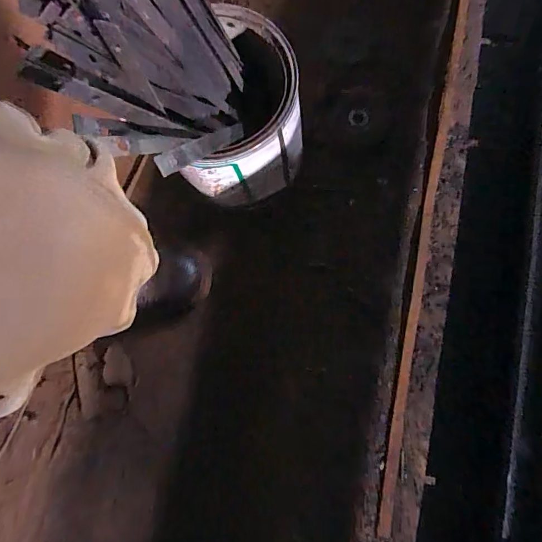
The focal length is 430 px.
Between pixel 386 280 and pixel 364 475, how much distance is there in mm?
246

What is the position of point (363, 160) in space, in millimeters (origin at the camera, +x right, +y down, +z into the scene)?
(131, -157, 590)

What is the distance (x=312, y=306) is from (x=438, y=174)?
258 millimetres

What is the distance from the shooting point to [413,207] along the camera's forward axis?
58.5cm

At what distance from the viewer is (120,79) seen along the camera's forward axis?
318 mm

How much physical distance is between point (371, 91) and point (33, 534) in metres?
0.720

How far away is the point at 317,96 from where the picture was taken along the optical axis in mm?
601

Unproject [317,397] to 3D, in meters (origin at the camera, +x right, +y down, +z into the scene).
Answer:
(0.065, 0.166, 0.599)

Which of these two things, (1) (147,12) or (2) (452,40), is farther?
(2) (452,40)

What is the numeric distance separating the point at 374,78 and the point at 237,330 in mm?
410

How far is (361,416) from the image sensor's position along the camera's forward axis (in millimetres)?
582

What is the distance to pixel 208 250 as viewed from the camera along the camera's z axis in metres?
0.582

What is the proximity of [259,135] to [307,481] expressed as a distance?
44.2 cm

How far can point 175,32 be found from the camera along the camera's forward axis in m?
0.355

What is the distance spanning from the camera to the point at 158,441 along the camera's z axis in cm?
59.7

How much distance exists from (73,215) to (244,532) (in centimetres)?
53.0

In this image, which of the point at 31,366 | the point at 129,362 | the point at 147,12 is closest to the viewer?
the point at 31,366

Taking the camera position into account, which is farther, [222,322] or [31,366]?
[222,322]

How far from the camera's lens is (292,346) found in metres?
0.606

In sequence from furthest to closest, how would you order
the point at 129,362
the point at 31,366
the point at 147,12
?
the point at 129,362 → the point at 147,12 → the point at 31,366

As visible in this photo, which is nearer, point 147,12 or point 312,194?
point 147,12

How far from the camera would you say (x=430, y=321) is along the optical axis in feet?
1.870

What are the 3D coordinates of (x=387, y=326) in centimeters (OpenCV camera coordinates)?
(15.7, 7.3, 58.0)
